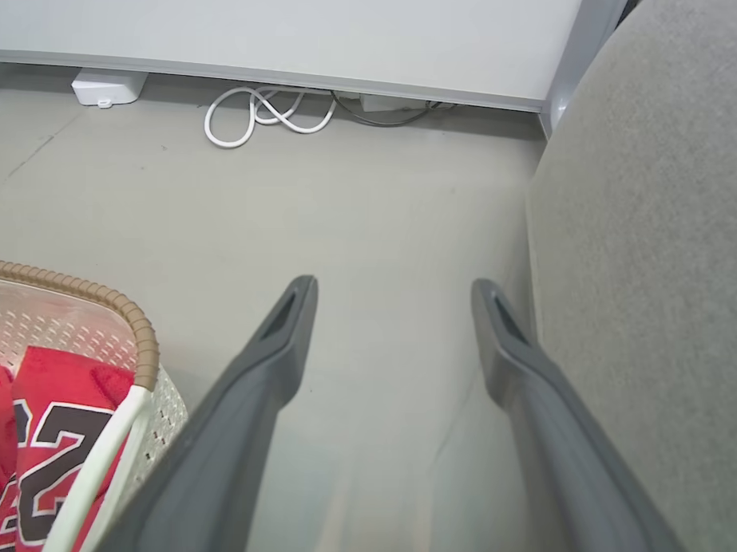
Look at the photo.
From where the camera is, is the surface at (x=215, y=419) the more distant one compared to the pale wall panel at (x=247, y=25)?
No.
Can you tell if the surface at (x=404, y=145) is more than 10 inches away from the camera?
Yes.
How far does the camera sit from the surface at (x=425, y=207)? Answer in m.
It's 0.529 metres away.
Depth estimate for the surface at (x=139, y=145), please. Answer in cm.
Its depth is about 59.2 centimetres.
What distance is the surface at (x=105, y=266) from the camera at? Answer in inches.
I'd estimate 18.2 inches.
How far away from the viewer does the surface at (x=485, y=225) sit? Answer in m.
That's 0.510 metres.
